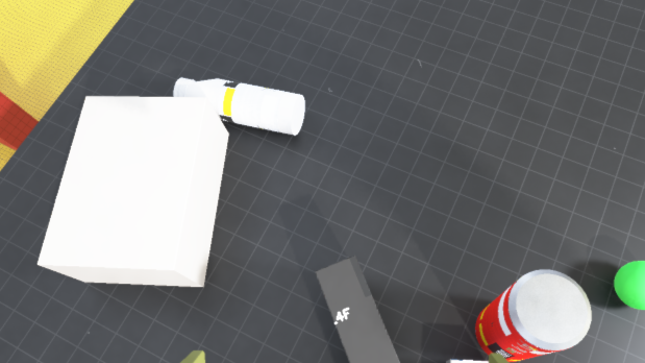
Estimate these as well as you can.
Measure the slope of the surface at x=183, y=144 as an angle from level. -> 0°
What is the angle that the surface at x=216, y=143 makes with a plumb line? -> 0°
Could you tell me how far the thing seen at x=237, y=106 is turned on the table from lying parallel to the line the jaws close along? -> 15°
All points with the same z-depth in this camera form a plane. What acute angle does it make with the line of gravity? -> 65°
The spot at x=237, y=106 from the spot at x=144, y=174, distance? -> 4.7 inches
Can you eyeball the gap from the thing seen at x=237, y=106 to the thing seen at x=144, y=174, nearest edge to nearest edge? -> 0.3 inches
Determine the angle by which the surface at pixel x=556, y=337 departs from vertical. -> 89°
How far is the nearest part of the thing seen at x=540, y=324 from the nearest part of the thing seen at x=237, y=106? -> 10.2 inches
